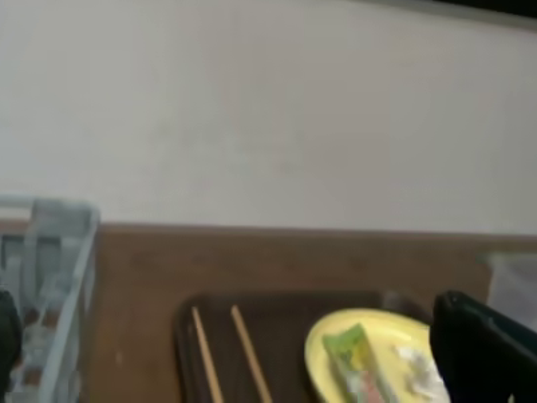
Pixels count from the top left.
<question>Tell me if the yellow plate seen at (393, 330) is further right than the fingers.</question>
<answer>yes</answer>
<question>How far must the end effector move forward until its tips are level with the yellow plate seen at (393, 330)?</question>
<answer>273 mm</answer>
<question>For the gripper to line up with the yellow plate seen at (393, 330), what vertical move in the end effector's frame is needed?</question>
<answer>297 mm down</answer>
